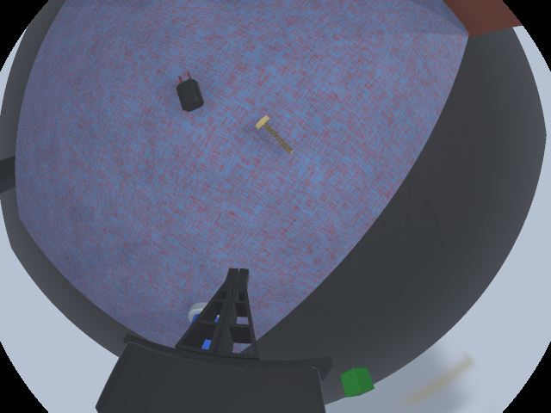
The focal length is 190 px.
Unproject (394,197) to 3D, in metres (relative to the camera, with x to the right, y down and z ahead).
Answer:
(0.725, -0.055, 1.005)

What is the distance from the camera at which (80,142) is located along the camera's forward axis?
0.669ft

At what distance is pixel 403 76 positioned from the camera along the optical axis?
19.7cm

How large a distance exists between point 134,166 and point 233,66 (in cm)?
20.2

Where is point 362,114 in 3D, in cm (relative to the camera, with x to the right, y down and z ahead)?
(11.8, -12.6, 22.1)

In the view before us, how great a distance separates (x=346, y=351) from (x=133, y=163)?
8.055 feet

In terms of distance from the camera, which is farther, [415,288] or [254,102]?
[415,288]

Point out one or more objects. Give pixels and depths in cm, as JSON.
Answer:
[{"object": "bolt", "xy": [263, 123], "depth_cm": 20.6}, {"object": "charger", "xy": [189, 94], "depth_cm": 18.2}]

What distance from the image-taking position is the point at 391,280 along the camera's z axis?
1249mm

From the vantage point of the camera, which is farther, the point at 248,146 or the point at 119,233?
the point at 119,233

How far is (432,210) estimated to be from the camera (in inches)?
41.47

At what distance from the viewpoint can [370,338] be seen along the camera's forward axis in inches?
62.08

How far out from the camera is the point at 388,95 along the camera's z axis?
21.0 cm

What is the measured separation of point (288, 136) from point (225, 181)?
103 millimetres

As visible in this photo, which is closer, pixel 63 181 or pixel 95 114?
pixel 95 114

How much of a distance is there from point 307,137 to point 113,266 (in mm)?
455

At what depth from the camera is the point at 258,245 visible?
28.3cm

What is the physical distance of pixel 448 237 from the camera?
115.9 centimetres
